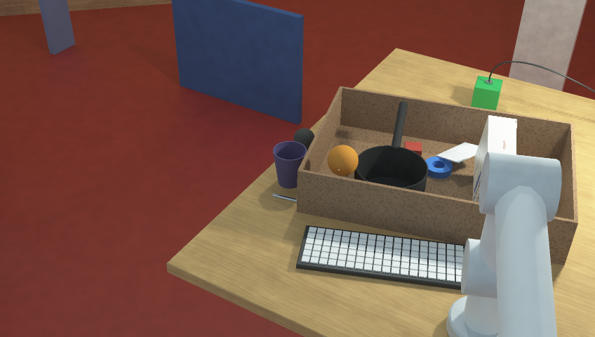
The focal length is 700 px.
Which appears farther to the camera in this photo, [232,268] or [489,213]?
[232,268]

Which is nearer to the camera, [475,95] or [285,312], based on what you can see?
[285,312]

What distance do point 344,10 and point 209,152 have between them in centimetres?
175.0

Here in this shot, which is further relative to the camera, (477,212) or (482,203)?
(477,212)

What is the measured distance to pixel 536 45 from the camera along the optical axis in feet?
11.54

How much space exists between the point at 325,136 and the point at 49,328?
124.9 cm

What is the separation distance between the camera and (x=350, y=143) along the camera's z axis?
186.1cm

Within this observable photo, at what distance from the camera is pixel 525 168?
1.09 metres

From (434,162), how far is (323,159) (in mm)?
281

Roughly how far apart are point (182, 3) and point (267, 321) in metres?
1.71

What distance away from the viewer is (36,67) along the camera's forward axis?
3.84 m

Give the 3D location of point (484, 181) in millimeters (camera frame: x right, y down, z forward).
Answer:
(303, 21, 1131)

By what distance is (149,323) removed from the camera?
2.38 meters

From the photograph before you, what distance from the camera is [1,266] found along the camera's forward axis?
259.3 cm

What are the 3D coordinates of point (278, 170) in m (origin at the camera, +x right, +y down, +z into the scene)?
(-0.047, 0.006, 1.682)

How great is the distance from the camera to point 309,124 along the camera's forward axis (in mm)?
3403

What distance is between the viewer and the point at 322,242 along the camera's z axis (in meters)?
1.53
